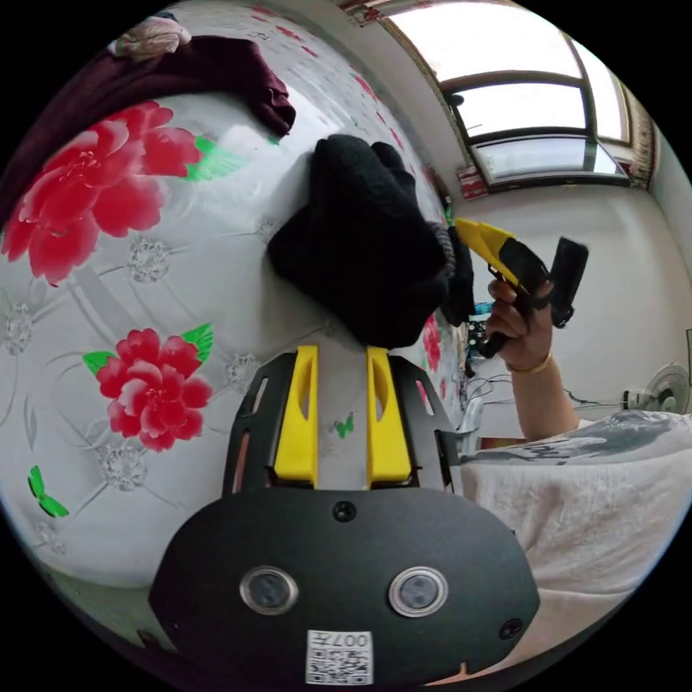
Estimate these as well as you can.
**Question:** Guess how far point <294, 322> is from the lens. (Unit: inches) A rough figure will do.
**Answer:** 7 in

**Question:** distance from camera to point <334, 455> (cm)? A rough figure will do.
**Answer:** 22 cm

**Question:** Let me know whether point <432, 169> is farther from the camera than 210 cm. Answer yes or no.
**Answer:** no

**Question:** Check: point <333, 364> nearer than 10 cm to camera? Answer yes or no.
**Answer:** no

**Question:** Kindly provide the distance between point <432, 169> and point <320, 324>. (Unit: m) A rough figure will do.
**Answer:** 1.83 m

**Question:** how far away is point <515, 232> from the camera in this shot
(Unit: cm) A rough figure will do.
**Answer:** 115 cm

